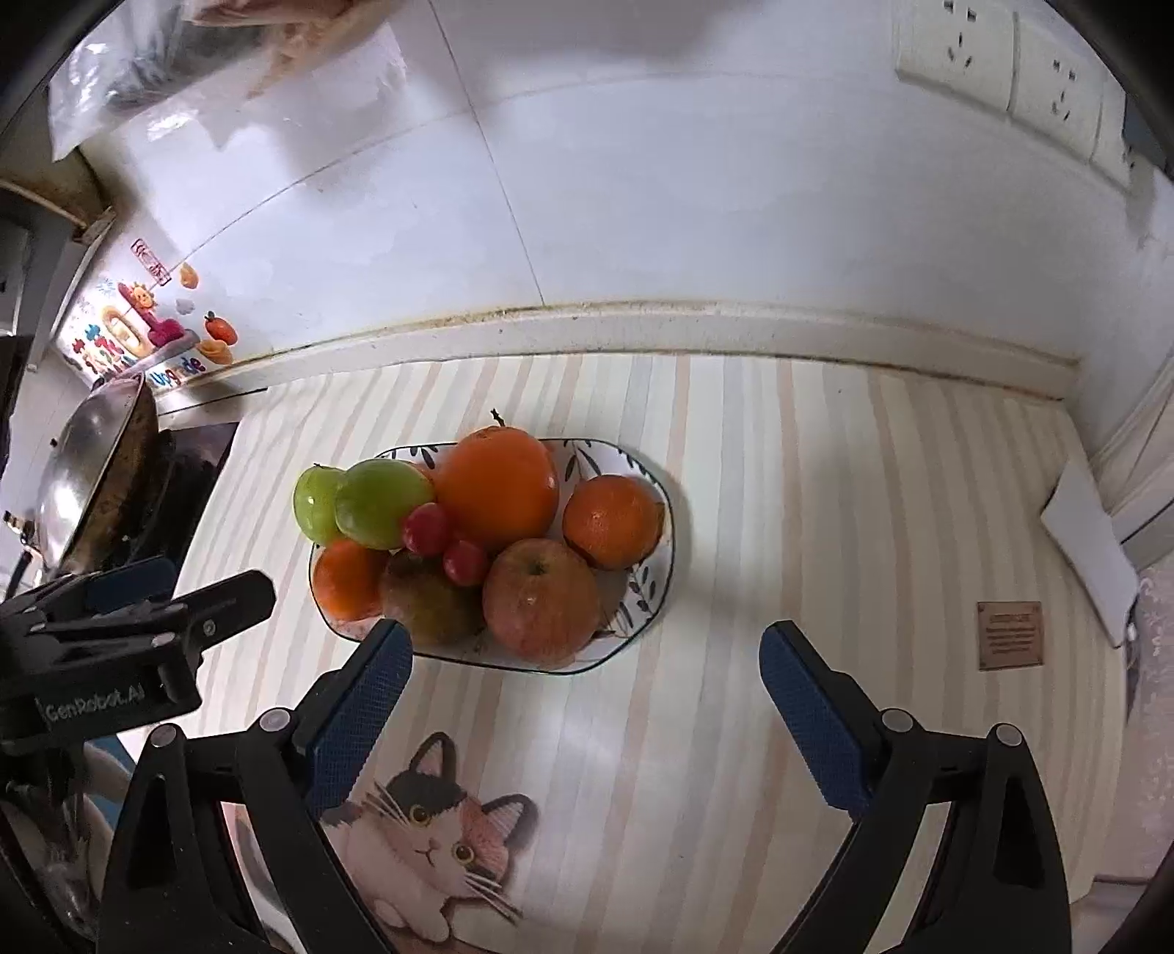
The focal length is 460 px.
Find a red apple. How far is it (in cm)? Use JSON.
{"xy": [540, 597], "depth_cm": 21.9}
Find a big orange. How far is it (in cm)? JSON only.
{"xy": [495, 485], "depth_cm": 24.7}
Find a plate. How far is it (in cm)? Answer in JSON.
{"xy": [637, 591], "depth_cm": 26.3}
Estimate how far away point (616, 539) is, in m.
0.24
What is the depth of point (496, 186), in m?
0.26
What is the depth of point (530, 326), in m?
0.37
